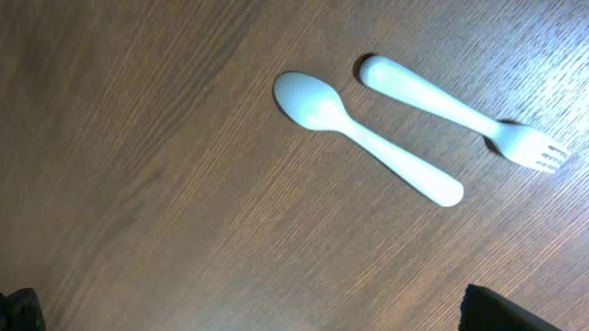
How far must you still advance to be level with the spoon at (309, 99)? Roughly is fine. 8 inches
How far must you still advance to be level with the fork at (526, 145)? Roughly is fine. 7 inches
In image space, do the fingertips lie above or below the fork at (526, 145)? below
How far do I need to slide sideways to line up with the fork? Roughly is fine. right 8 inches
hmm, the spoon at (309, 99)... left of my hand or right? right
